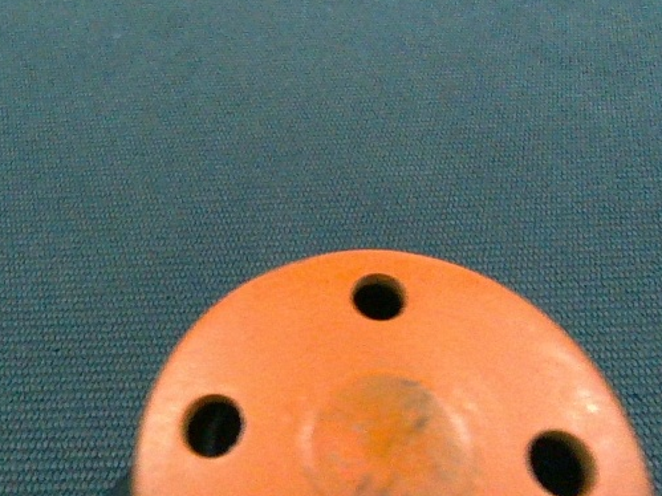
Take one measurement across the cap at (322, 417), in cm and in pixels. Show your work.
Real size ~ 6.2 cm
Endpoints: (143, 417), (626, 417)
Apparent size = 626 - 143 = 483 px
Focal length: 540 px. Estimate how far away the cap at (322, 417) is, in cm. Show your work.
Distance from the camera = focal length * real size / apparent size = 540 * 6.2 / 483 = 6.9 cm
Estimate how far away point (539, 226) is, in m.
0.170
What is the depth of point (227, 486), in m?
0.064
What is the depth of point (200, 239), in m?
0.171
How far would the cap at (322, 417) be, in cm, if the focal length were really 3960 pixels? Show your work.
Distance from the camera = focal length * real size / apparent size = 3960 * 6.2 / 483 = 50.8 cm
